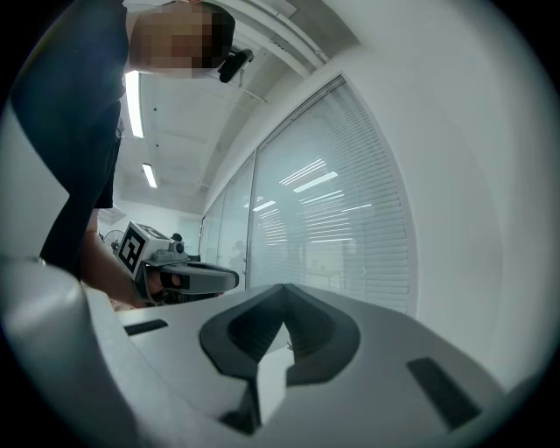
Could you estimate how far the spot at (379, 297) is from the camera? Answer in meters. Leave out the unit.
0.370
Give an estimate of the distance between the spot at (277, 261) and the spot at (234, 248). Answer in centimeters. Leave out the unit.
71.8
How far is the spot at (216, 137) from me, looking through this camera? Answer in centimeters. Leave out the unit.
248.4
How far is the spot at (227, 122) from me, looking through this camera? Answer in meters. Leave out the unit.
2.275
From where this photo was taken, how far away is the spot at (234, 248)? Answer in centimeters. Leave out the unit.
132.0
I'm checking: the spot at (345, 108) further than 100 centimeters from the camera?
No.
